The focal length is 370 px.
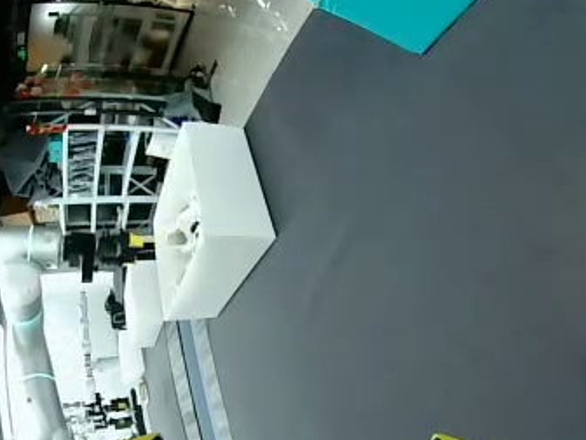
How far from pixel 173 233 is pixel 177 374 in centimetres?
75.1

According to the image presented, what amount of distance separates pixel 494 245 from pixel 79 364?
15.885ft

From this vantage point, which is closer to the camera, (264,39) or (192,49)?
(264,39)

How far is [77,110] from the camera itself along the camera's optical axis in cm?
284.7

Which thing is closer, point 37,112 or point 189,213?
point 189,213

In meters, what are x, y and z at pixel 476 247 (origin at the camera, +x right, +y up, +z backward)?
(0.181, -0.019, -0.331)

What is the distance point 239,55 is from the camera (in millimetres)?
3024

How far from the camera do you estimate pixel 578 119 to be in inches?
9.61

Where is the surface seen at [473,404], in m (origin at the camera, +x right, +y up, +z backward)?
(0.187, -0.178, -0.306)

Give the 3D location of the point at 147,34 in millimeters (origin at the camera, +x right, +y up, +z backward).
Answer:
(-2080, 2867, -4637)

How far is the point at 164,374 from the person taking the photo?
5.113ft

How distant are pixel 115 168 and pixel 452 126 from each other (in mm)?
4331

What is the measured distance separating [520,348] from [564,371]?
0.164ft

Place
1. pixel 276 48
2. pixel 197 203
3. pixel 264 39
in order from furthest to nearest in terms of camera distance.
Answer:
1. pixel 264 39
2. pixel 276 48
3. pixel 197 203

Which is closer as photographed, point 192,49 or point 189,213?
point 189,213

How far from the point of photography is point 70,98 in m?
2.793

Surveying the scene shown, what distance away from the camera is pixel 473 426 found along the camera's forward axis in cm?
29.9

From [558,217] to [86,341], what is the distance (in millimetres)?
4393

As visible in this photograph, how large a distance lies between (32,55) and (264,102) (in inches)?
213.09

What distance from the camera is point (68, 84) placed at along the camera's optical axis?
2.836m

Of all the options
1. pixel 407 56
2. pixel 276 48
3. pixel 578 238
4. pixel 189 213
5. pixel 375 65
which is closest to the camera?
pixel 578 238

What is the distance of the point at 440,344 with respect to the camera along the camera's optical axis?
35.4 centimetres

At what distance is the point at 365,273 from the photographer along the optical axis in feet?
1.532
